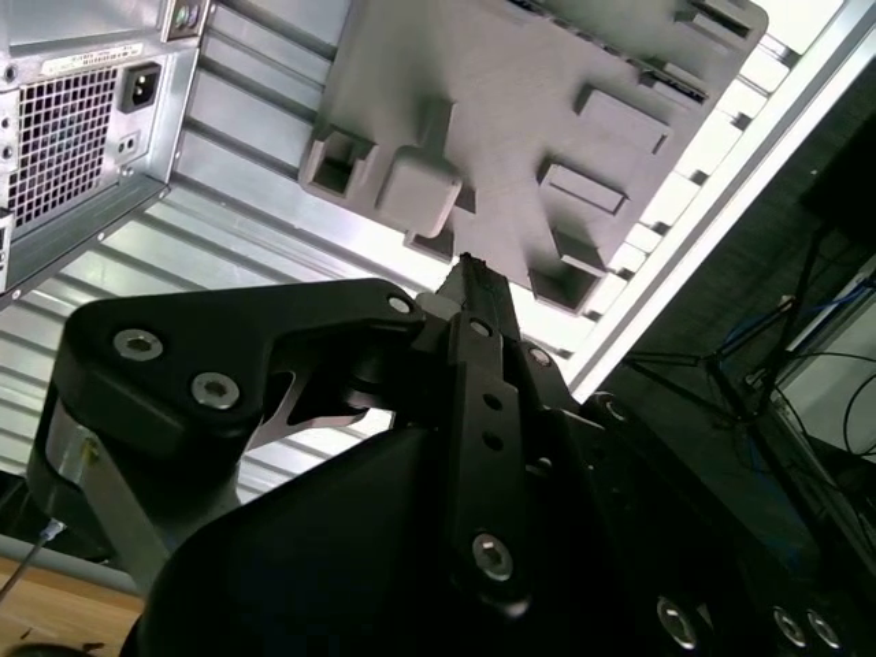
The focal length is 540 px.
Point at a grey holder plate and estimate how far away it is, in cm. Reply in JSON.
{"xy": [509, 133], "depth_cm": 33.5}
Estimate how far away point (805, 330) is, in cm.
111.5
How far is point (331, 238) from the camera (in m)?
0.387
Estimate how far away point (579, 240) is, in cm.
37.1
